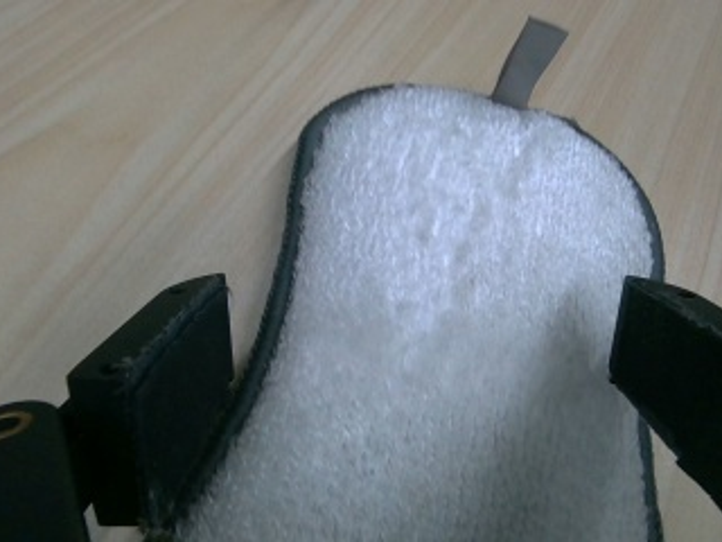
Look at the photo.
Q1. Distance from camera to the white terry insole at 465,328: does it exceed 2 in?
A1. Yep.

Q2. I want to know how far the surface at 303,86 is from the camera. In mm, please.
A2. 150 mm.

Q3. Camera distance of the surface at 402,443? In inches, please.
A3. 3.6 in.

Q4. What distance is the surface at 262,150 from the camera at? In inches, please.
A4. 5.5 in.

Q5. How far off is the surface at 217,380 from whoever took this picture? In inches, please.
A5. 3.4 in.

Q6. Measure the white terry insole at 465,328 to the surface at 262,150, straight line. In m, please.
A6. 0.077 m.

